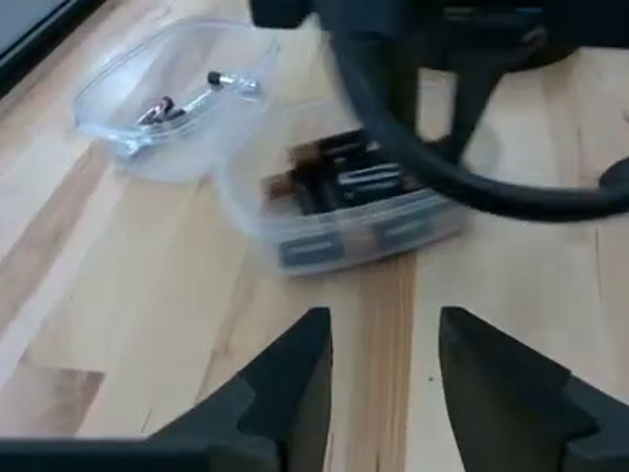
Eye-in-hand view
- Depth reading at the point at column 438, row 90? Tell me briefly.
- Roughly 15 in.
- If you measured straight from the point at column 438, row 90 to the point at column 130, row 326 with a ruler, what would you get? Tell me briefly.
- roughly 11 in
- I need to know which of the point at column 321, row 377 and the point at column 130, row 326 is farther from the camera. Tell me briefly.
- Probably the point at column 130, row 326.
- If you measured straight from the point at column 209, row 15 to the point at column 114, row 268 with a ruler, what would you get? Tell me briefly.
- Around 13 in.
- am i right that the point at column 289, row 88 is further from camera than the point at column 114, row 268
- Yes.
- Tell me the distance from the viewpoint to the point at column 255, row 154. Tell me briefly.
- Maybe 14 in.
